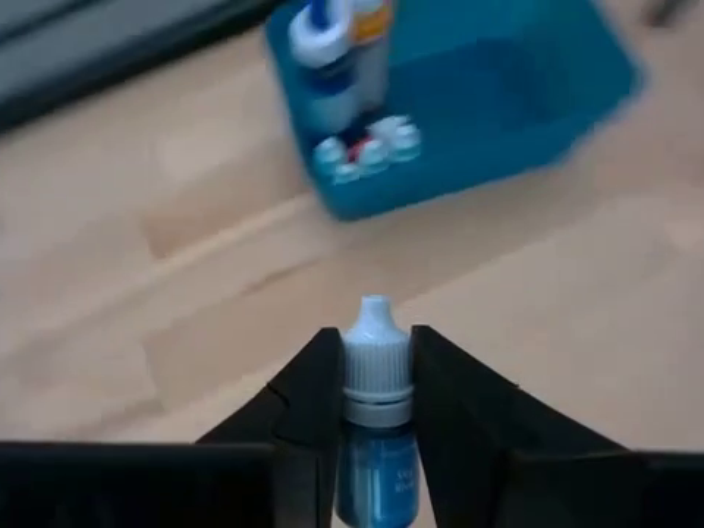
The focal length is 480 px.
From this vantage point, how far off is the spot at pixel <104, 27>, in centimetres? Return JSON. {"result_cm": 35.0}
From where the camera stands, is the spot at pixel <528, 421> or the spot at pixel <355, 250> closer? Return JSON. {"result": "spot at pixel <528, 421>"}
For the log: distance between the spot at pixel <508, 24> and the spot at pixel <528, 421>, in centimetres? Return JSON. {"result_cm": 33.9}
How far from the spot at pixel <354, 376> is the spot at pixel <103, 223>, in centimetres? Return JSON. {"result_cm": 26.7}
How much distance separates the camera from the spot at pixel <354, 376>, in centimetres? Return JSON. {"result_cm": 9.6}
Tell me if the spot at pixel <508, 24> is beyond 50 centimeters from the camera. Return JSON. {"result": false}
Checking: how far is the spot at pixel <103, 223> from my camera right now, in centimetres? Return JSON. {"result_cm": 30.1}
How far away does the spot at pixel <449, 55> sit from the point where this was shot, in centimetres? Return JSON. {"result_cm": 34.4}
